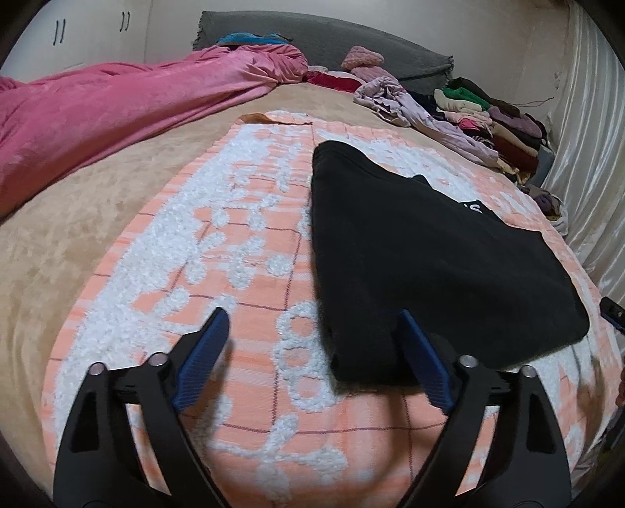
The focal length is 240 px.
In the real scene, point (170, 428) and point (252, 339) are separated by 9.2 cm, point to point.
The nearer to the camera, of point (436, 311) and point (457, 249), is point (436, 311).
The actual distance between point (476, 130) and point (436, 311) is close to 178.1 cm.
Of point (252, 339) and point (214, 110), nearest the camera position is point (252, 339).
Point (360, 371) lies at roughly 10.6 cm from the camera.
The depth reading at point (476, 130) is 125.5 cm.
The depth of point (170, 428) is 3.9 cm.
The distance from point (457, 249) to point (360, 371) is 14.7 cm.
